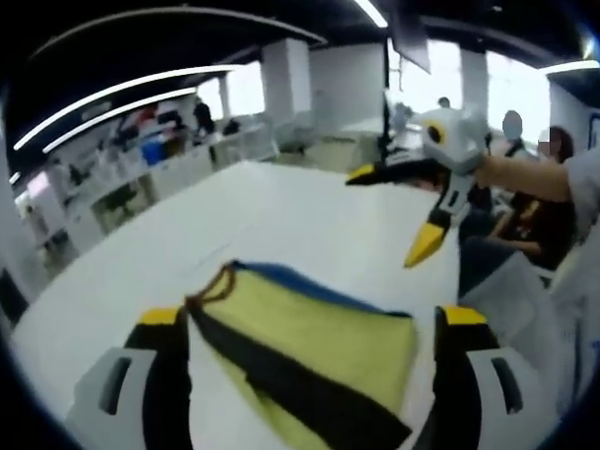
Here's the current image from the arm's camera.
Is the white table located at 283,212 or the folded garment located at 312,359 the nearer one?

the folded garment

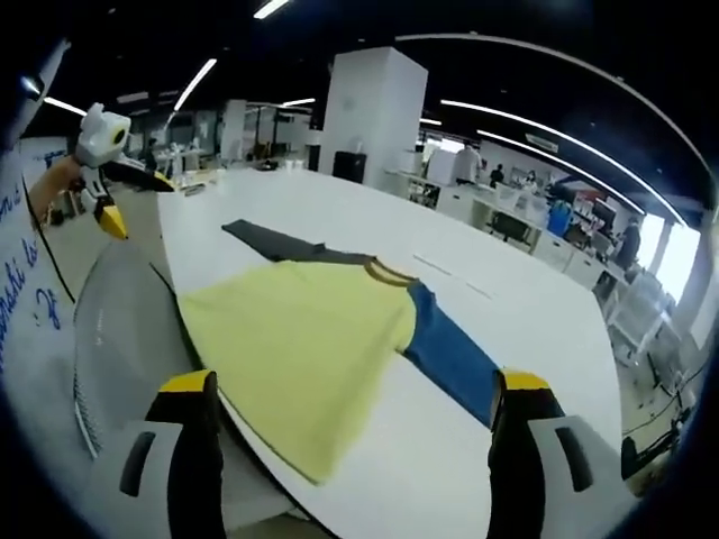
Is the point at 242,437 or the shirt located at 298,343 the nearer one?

the point at 242,437

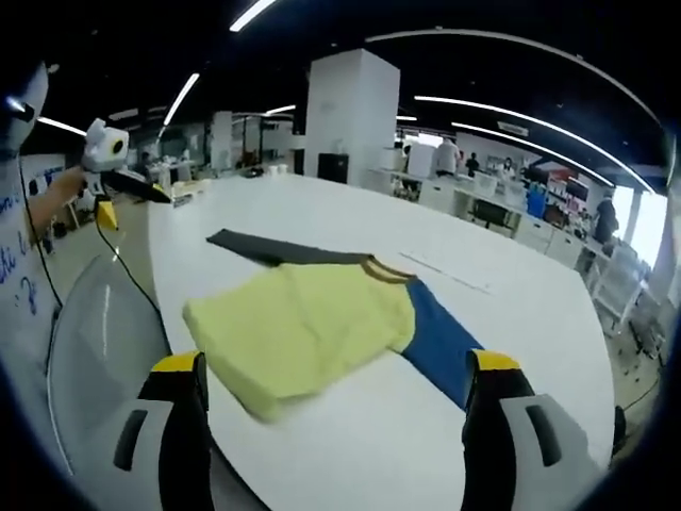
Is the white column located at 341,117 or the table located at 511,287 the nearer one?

the table

